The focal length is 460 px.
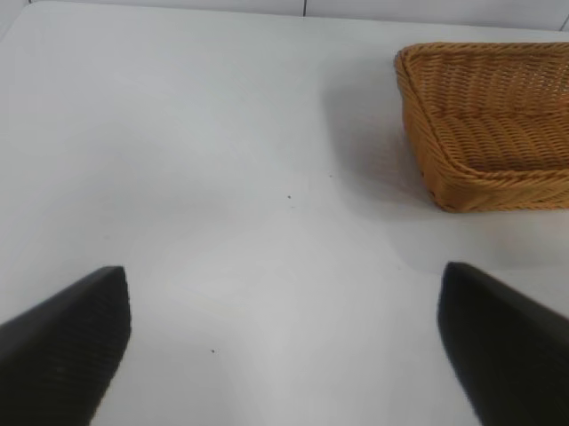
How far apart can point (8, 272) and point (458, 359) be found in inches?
15.34

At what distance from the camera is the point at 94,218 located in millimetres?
425

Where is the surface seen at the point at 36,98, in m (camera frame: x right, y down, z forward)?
(-0.282, -0.114, 0.515)

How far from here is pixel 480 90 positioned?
1.685ft

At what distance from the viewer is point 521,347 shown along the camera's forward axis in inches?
3.45

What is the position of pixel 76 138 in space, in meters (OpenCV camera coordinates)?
(-0.223, -0.065, 0.483)

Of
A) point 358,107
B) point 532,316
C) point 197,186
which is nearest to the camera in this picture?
point 532,316

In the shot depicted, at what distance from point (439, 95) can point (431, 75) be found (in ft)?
0.093

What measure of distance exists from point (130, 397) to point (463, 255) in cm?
30.8

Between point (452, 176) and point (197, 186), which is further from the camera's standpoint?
point (197, 186)

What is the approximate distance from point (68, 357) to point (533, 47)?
53.6cm

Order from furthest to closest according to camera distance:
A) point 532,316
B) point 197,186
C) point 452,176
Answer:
point 197,186
point 452,176
point 532,316

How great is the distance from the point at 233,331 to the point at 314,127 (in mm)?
253

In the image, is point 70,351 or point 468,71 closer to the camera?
point 70,351

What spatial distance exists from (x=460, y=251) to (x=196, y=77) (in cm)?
36.1

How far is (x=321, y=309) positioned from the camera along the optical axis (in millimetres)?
388

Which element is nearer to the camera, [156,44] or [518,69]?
[518,69]

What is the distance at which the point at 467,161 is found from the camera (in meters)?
0.480

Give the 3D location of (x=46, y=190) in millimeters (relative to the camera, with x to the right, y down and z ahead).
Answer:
(-232, -10, 441)

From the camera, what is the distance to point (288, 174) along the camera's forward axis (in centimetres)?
47.6

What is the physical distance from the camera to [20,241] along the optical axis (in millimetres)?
405

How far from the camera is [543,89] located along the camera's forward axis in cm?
52.1

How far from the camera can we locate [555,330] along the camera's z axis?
0.084 metres
